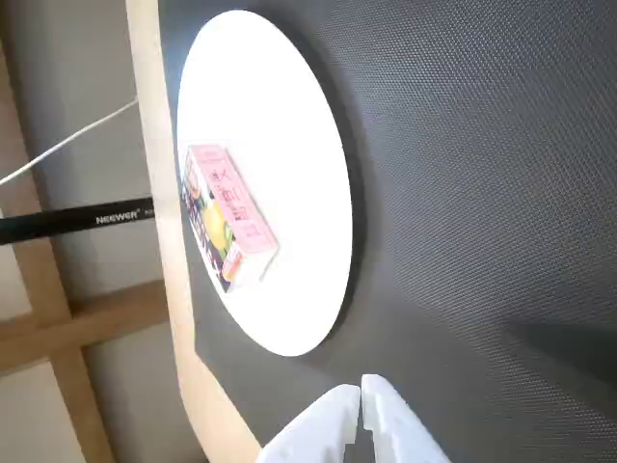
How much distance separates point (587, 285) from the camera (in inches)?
4.44

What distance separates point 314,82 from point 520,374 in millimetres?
108

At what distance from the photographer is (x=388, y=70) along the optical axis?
144 mm

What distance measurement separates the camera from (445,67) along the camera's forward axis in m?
0.129

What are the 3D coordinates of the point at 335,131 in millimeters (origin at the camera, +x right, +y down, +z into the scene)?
(-3, -30, 162)

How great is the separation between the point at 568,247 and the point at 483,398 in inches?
2.32

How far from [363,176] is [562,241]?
7.0cm

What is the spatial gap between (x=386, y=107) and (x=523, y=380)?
87 mm

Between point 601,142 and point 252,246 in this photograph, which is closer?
point 601,142

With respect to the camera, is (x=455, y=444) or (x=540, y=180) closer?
(x=540, y=180)

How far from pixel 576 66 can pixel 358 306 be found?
0.377 feet

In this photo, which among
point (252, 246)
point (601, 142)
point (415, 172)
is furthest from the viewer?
point (252, 246)

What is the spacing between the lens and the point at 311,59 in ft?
0.555

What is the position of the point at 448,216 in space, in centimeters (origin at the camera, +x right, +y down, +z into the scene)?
(2.8, -0.3, 14.3)

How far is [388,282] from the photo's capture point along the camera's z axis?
169 mm

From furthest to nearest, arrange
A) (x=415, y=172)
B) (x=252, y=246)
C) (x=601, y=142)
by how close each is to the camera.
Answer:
(x=252, y=246) > (x=415, y=172) > (x=601, y=142)

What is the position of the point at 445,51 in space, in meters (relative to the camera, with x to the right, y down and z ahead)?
(0.025, -0.045, 0.128)

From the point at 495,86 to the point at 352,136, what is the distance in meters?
0.057

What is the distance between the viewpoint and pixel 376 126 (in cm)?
15.5

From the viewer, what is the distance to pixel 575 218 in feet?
0.366

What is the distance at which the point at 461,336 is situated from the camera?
0.492 ft

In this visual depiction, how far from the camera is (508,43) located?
113 millimetres
